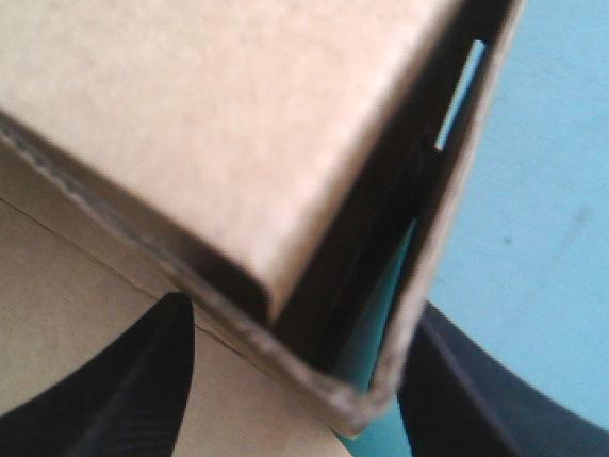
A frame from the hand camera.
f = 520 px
### Let me know the depth of the spot at <18, 401>. Use a full sentence.
In camera coordinates, the spot at <18, 401> has a depth of 23.5 centimetres.

### The spot at <477, 263>: less than 10 centimetres from camera?
no

### Need the closer of the spot at <413, 370> and the spot at <471, 414> to the camera. Use a full sentence.
Between the spot at <413, 370> and the spot at <471, 414>, the lens is nearest to the spot at <471, 414>.

